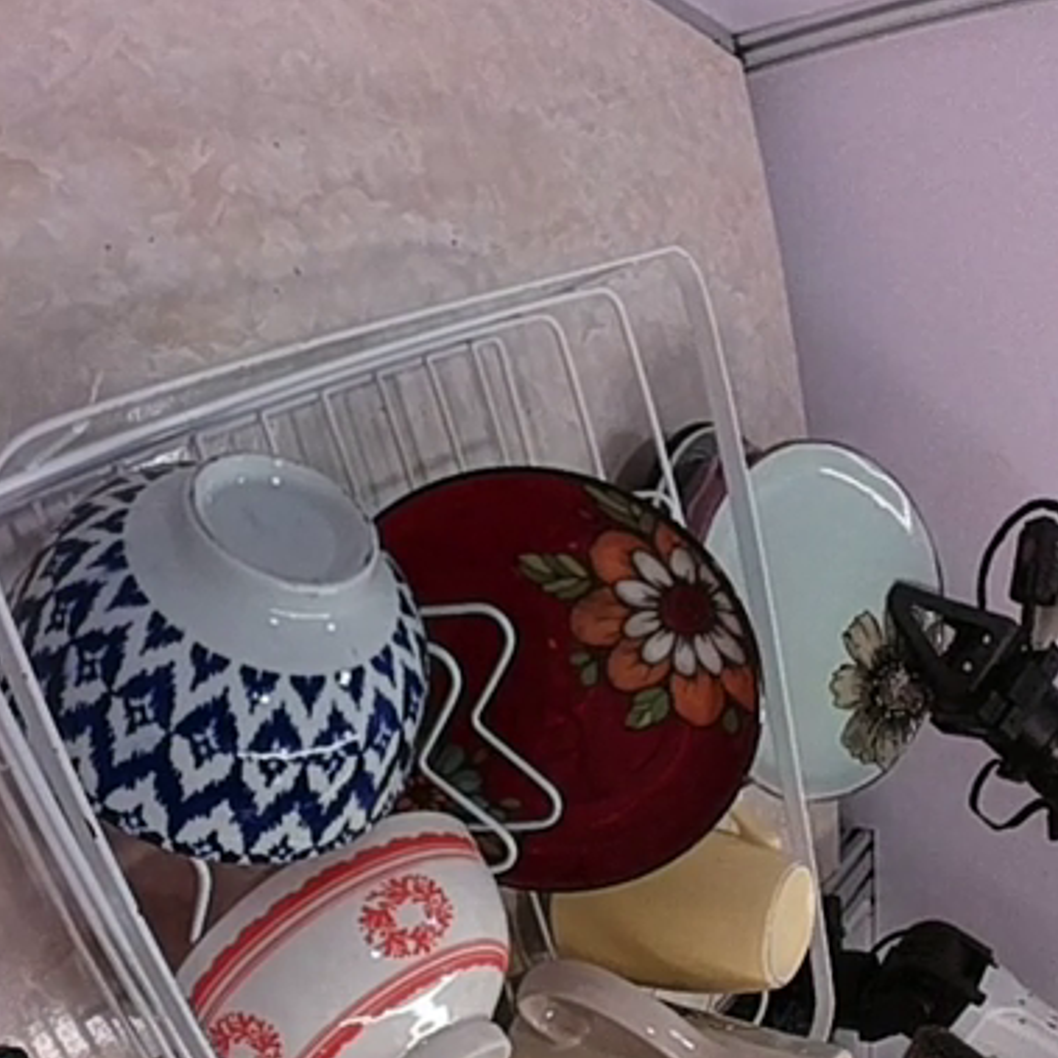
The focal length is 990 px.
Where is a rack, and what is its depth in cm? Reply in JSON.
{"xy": [573, 369], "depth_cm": 50.0}
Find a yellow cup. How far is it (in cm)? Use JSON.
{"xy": [721, 919], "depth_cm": 39.0}
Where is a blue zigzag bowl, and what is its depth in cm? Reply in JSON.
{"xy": [219, 626], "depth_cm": 20.4}
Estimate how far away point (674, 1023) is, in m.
0.356
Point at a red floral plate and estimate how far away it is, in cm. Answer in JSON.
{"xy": [629, 690], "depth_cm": 31.8}
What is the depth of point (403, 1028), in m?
0.236
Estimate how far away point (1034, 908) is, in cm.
77.5
